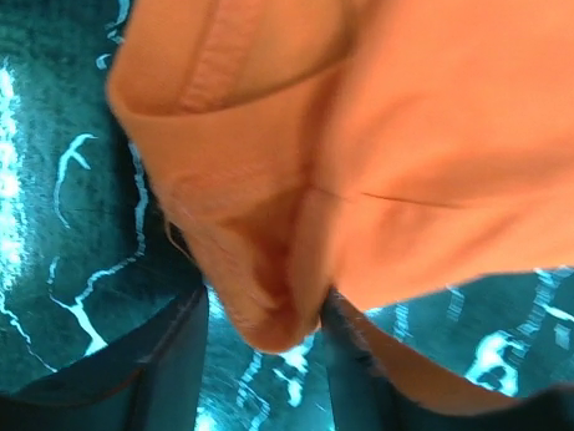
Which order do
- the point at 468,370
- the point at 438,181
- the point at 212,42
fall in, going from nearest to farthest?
1. the point at 212,42
2. the point at 438,181
3. the point at 468,370

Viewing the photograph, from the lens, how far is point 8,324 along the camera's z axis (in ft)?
0.46

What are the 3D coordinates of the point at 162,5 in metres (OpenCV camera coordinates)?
(-0.031, -0.052, 0.123)

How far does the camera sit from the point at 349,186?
0.453ft

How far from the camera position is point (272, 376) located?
0.17 m

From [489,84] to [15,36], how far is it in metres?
0.13

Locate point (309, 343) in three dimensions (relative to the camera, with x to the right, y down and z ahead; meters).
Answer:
(0.008, 0.046, 0.173)

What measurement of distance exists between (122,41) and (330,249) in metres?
0.08

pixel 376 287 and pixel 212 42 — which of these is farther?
pixel 376 287

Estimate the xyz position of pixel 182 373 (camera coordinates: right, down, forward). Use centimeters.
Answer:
(-2.4, 3.6, 10.7)

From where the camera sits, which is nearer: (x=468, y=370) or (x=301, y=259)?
(x=301, y=259)

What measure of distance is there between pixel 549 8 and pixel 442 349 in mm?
124

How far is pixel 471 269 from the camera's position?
0.16 meters

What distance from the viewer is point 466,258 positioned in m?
0.16

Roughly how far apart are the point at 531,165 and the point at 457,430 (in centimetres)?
12.9

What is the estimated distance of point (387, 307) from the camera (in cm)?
17.7

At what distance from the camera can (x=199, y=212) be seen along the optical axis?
0.436 feet

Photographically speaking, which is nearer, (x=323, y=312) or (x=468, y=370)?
(x=323, y=312)

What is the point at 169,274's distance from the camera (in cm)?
15.0

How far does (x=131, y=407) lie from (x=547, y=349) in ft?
0.65

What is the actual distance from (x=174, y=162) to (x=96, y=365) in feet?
0.20

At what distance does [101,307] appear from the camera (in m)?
0.15

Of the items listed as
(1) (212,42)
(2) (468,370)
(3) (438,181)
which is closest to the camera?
(1) (212,42)
